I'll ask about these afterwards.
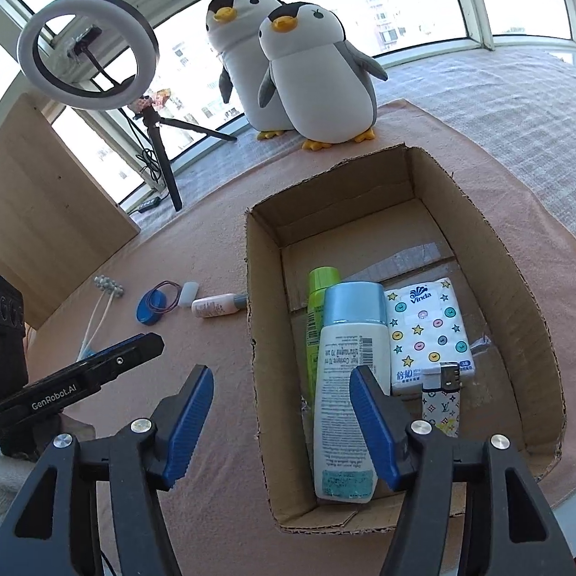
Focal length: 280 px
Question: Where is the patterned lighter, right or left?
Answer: right

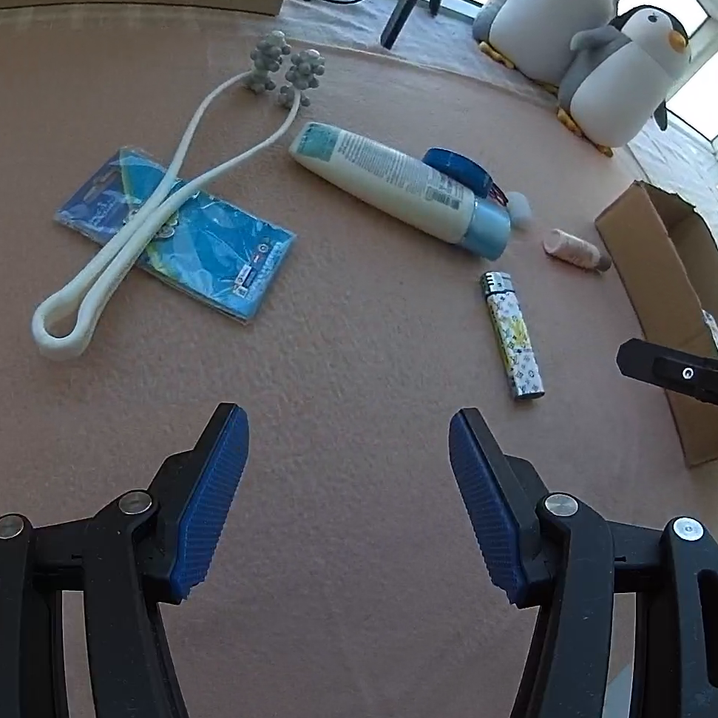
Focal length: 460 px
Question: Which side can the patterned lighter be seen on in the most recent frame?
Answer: right

